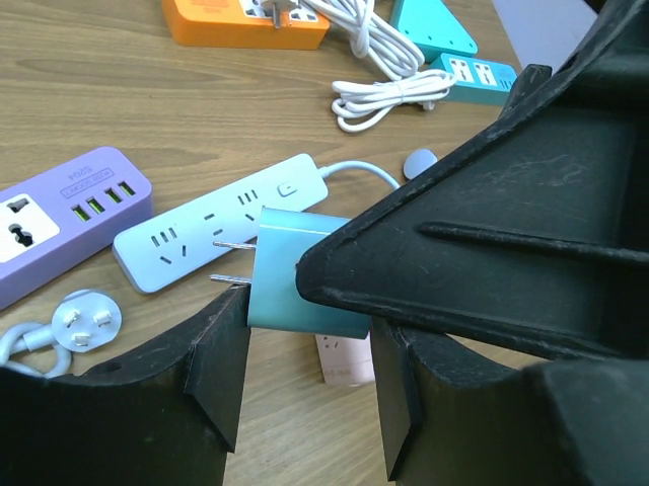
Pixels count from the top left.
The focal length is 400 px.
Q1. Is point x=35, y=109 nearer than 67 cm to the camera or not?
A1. yes

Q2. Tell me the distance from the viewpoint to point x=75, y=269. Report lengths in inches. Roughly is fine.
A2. 10 in

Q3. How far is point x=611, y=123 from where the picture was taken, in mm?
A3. 90 mm

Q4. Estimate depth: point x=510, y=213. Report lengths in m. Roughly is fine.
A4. 0.09 m

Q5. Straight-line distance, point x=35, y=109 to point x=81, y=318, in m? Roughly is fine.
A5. 0.16 m

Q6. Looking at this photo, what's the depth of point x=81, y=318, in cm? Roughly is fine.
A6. 23 cm

